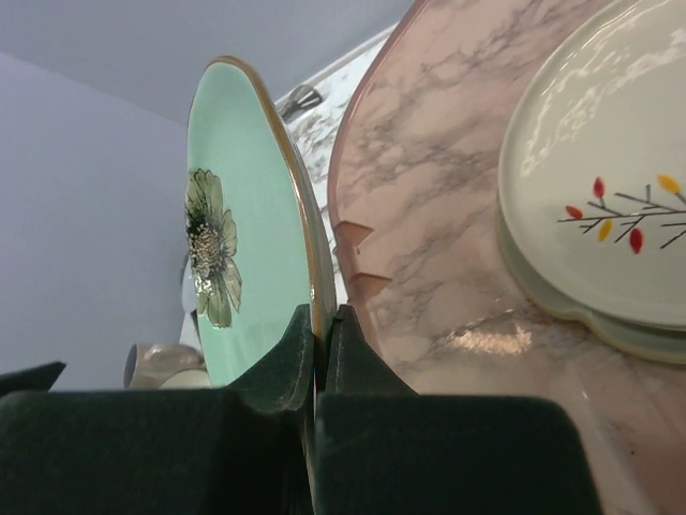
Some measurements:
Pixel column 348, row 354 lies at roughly 4 inches from the camera.
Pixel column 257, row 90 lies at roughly 6 inches from the camera.
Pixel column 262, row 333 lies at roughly 8 inches from the camera.
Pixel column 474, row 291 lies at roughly 15 inches from the camera.
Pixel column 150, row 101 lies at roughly 36 inches from the camera.
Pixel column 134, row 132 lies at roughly 37 inches from the camera.
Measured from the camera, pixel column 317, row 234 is 5 inches away.
